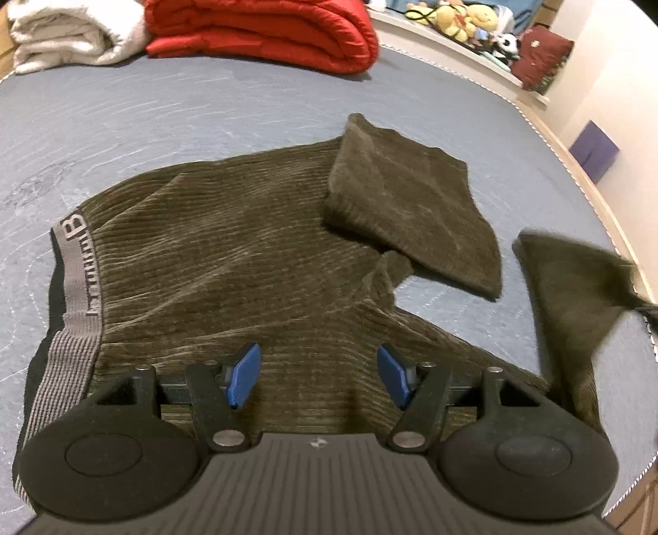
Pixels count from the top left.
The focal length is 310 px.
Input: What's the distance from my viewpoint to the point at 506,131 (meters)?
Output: Roughly 0.800 meters
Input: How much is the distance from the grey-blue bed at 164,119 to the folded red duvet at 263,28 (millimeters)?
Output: Roughly 363 millimeters
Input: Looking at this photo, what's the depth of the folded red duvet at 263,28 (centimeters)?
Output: Roughly 52.8 centimeters
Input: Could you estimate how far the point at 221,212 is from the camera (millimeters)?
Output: Roughly 310 millimeters
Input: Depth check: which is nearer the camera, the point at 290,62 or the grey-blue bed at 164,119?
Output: The grey-blue bed at 164,119
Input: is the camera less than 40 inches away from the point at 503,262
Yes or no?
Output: Yes
